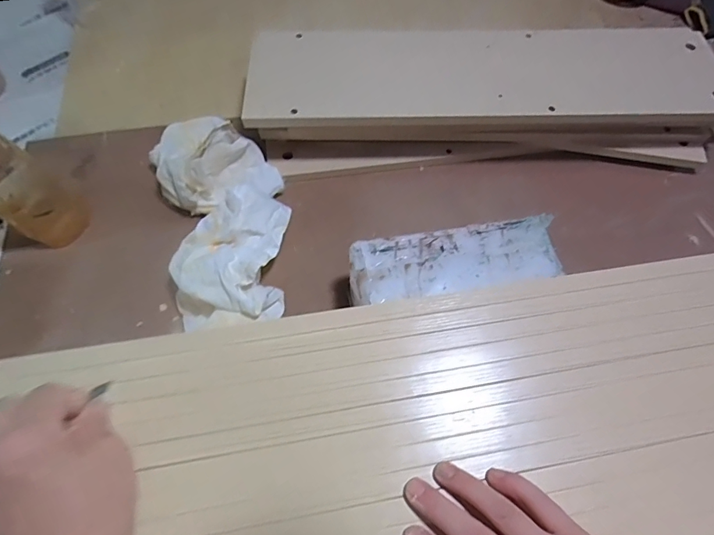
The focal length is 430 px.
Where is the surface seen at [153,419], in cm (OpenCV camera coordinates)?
(-13.6, 10.3, 30.3)

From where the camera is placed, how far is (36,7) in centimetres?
84.5

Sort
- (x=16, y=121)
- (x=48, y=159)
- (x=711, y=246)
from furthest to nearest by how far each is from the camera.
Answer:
(x=16, y=121), (x=48, y=159), (x=711, y=246)

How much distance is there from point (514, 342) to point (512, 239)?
153 mm

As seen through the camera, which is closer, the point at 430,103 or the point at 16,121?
the point at 430,103

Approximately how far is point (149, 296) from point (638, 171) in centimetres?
68.9

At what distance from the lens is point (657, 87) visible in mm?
619

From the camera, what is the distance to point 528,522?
0.252 meters

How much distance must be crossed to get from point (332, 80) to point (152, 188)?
0.280 metres

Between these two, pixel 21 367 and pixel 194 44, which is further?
pixel 194 44

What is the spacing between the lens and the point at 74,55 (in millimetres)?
744

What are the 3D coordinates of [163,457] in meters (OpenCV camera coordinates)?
(-0.125, 0.124, 0.292)

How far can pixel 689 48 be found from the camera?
0.576 metres

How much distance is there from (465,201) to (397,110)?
0.155m

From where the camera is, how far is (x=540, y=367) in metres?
0.315

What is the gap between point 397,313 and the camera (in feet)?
1.110

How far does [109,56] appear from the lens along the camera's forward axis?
73.2 centimetres

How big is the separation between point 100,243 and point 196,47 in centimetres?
38.2

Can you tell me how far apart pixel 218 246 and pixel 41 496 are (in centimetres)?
30.4

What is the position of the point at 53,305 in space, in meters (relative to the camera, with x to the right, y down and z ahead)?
(-0.354, 0.045, 0.537)

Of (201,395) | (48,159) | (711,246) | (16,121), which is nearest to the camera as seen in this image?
(201,395)

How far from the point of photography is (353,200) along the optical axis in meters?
0.592

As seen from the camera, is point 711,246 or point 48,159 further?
point 48,159
